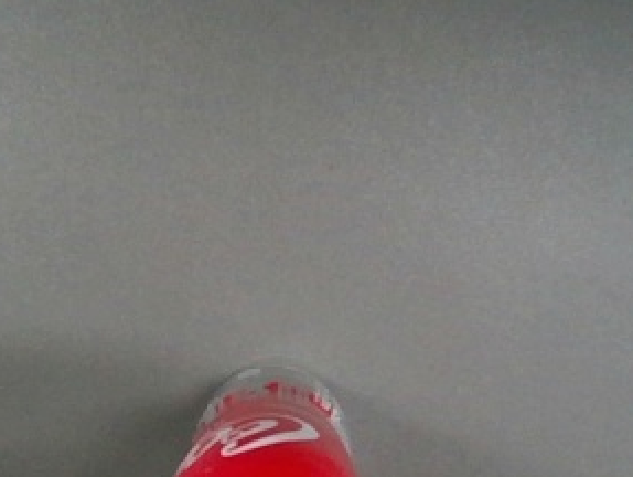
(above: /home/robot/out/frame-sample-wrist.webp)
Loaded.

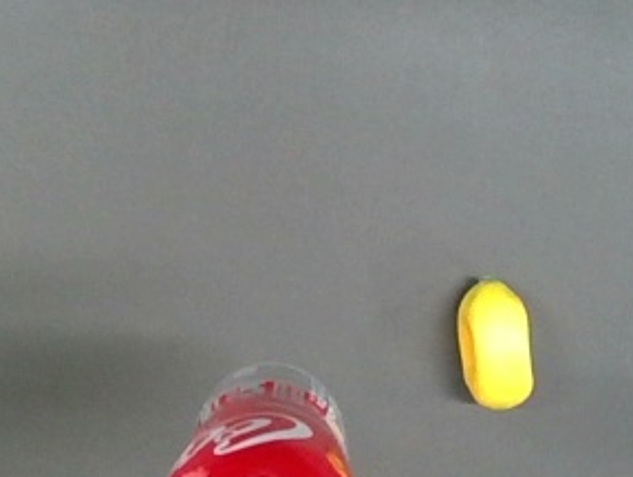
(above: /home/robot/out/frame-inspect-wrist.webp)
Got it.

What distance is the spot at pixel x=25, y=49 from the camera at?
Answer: 20.9 in, roughly.
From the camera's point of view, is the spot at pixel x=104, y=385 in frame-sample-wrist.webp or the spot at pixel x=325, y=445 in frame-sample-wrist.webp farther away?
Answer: The spot at pixel x=104, y=385 in frame-sample-wrist.webp sits farther back.
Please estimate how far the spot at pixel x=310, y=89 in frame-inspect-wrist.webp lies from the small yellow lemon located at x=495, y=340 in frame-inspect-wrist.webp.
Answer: approx 7.6 in
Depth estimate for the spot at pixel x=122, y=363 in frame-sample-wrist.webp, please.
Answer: The spot at pixel x=122, y=363 in frame-sample-wrist.webp sits about 11.6 in away.
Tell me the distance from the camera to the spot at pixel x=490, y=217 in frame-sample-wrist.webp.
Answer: Roughly 11.8 in from the viewpoint.
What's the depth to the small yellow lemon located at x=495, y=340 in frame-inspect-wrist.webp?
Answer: Around 20.9 in.
